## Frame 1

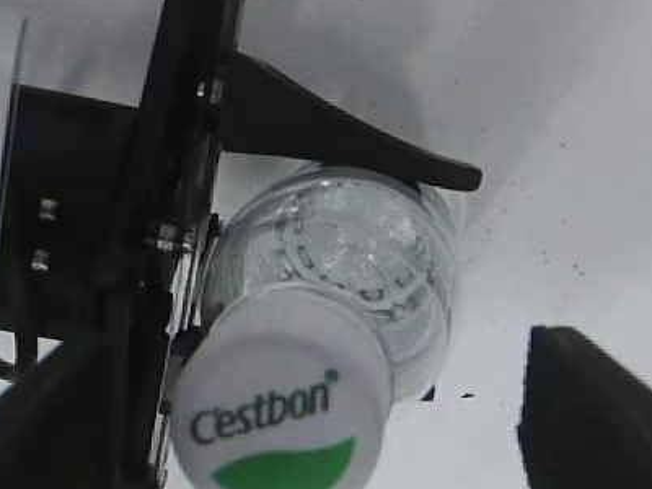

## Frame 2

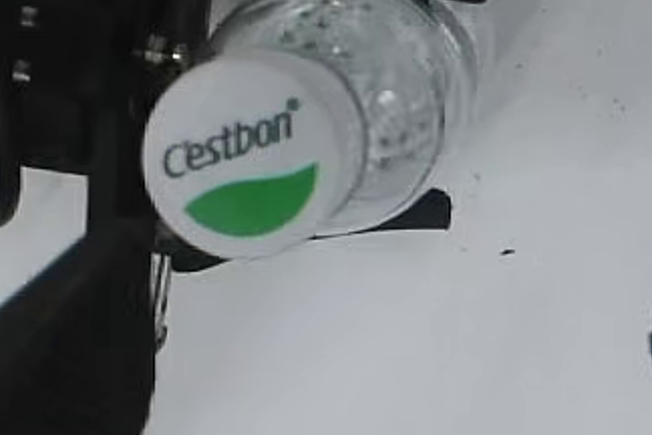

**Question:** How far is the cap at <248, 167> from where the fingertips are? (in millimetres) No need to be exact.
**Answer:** around 39 mm

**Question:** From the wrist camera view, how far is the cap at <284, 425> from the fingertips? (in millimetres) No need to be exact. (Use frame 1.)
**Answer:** around 9 mm

